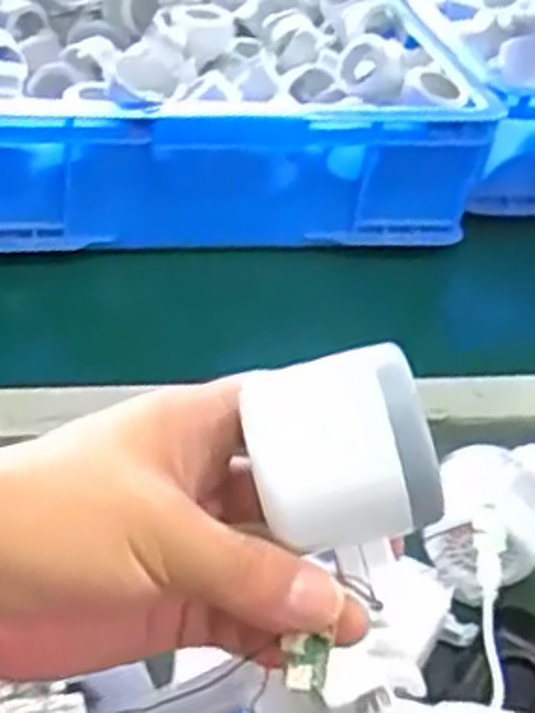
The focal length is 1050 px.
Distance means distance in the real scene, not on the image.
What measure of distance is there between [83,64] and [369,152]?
0.23 metres

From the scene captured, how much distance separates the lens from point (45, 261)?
2.478 ft

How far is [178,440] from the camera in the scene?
33.4cm

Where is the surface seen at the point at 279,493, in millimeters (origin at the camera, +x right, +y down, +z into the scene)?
(3, 41, 323)

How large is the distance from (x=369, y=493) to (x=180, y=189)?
18.31 inches

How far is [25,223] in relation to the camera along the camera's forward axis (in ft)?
2.40

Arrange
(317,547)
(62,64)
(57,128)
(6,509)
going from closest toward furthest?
(6,509)
(317,547)
(57,128)
(62,64)

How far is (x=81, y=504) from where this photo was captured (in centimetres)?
30.1

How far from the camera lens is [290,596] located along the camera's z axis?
1.017 feet

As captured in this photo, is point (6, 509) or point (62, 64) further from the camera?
point (62, 64)

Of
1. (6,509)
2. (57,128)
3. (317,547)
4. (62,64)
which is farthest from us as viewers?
(62,64)

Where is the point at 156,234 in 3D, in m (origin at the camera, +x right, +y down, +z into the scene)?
(-0.083, -0.090, 0.768)

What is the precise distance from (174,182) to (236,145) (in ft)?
0.17

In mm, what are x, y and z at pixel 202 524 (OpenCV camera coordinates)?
(-19, 49, 308)

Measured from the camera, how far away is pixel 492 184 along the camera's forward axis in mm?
871

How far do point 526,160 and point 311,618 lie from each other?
0.63m

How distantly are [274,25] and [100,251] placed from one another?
0.28 m

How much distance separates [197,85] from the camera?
0.73m

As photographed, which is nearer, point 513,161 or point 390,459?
point 390,459

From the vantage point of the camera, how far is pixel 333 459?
0.32 m

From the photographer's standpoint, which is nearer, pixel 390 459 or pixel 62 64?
pixel 390 459

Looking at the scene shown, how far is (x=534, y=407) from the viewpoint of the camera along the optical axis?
691 millimetres

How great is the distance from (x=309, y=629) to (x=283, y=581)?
0.02m
